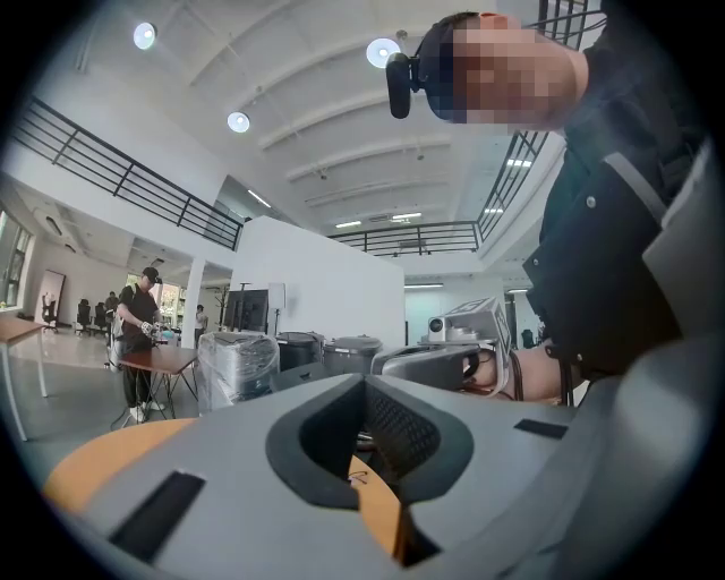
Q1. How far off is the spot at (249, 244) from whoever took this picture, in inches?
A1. 161.2 in.

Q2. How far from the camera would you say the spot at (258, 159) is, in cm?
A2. 459.9 cm.

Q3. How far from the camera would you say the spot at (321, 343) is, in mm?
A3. 2306 mm.

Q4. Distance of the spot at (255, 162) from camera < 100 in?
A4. No.

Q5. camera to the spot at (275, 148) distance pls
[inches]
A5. 178.2 in.

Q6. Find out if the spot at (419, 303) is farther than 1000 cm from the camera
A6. No.

